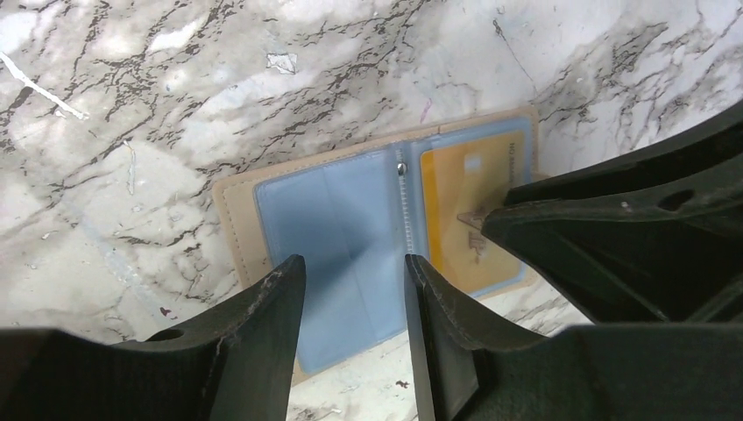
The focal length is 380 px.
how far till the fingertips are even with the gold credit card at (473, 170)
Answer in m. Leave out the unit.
0.052
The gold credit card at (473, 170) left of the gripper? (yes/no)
No
